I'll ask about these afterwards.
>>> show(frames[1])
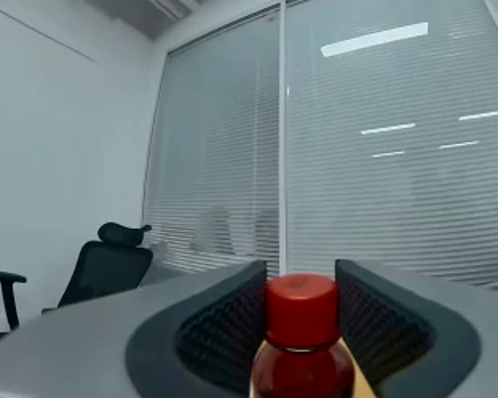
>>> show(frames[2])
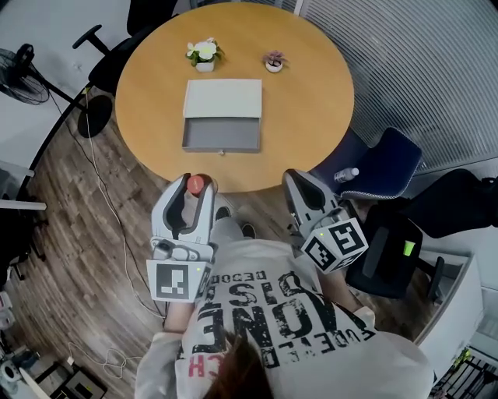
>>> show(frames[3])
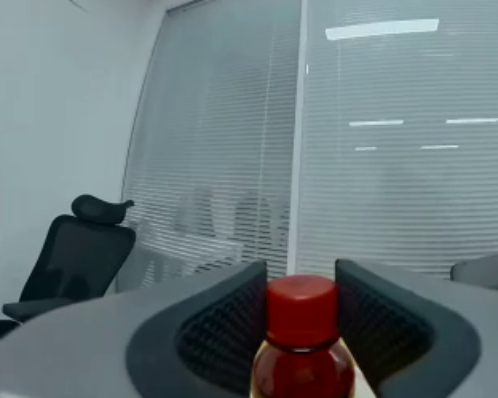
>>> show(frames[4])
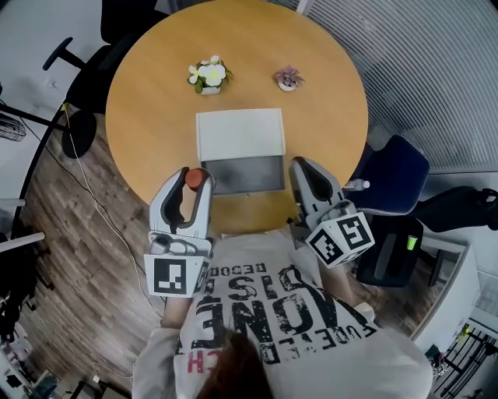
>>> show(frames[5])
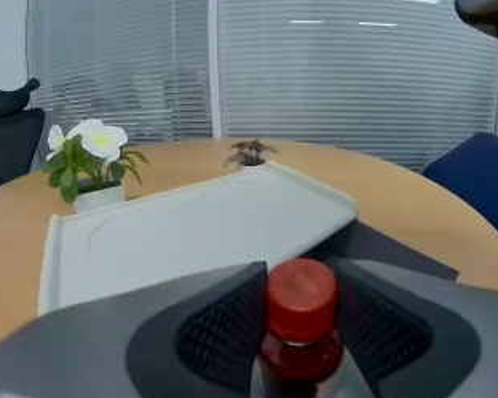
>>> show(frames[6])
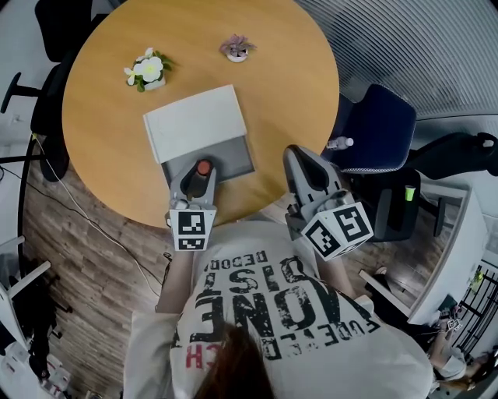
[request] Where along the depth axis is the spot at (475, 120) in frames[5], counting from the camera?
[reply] 63.5 cm.
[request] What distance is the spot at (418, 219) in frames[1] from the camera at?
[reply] 78.2 cm.
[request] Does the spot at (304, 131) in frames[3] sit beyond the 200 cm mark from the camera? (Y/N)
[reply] N.
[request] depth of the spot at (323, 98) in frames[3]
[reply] 92.6 cm.
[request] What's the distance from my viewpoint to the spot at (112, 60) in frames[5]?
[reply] 85.6 cm.
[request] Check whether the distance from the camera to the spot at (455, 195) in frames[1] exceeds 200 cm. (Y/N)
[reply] N.
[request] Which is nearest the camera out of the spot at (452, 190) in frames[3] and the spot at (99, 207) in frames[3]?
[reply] The spot at (452, 190) in frames[3].
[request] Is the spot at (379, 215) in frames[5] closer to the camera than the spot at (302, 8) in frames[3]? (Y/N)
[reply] Y.
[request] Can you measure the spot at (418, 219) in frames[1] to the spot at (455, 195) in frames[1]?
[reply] 17.2 cm.
